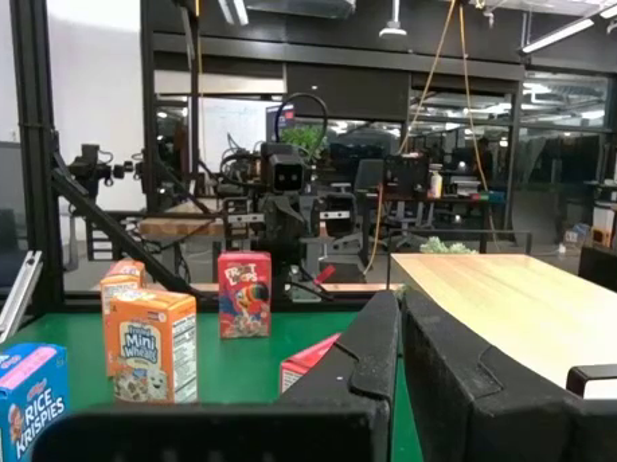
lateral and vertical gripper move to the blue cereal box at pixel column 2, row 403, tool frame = Left: 22.9 cm and down: 12.7 cm.
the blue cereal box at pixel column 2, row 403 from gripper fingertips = 28.5 cm.
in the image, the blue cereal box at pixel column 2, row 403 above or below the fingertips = Below.
